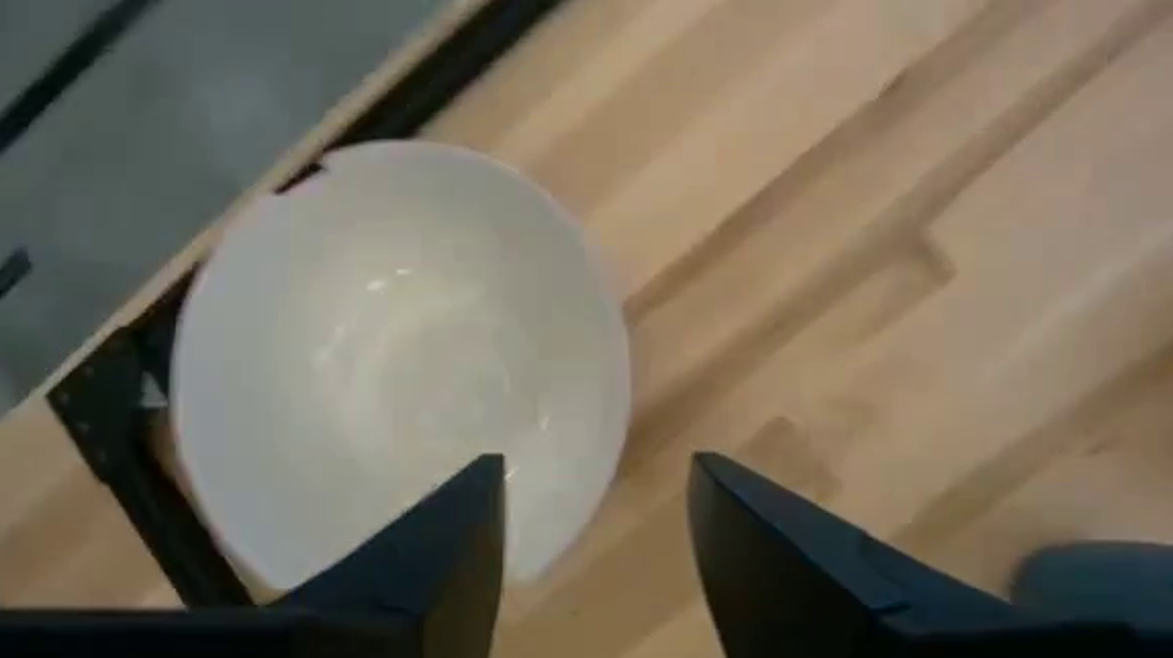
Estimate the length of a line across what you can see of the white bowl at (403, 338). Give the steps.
Actual size ~ 20.8 cm
Edge pixels: (175, 370), (626, 355)
Size in pixels = sqrt((626 - 175)**2 + (370 - 355)**2) = 451 px
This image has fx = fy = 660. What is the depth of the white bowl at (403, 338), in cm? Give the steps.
Distance = focal length * actual size / size in pixels = 660 * 20.8 / 451 = 30.4 cm
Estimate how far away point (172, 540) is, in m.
0.328
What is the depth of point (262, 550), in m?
0.300
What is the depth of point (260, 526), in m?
0.303
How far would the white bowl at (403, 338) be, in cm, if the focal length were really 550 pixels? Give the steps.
Distance = focal length * actual size / size in pixels = 550 * 20.8 / 451 = 25.4 cm
